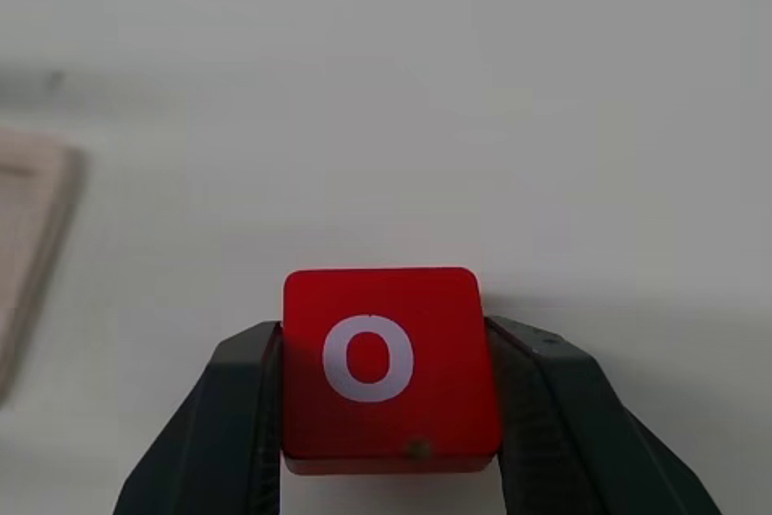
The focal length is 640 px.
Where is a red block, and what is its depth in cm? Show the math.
Pixel: (387, 379)
Edges: (389, 269), (392, 471)
Size in pixels = sqrt((392 - 389)**2 + (471 - 269)**2) = 202 px
True size ~ 3.1 cm
Distance = focal length * true size / size in pixels = 640 * 3.1 / 202 = 9.8 cm
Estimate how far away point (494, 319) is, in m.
0.10
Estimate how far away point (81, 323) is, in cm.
13.4
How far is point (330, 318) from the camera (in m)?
0.10
